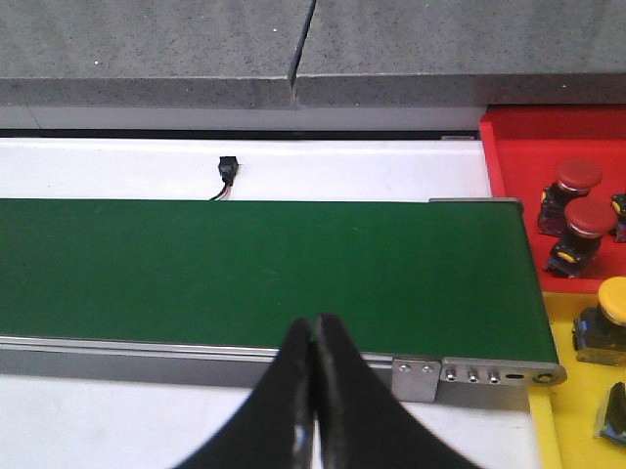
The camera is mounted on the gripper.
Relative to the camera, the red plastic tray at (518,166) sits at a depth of 0.543 m.
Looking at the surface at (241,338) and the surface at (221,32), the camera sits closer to the surface at (241,338).
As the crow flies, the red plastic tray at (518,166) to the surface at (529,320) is 0.252 m.
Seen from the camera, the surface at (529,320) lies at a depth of 0.343 m.
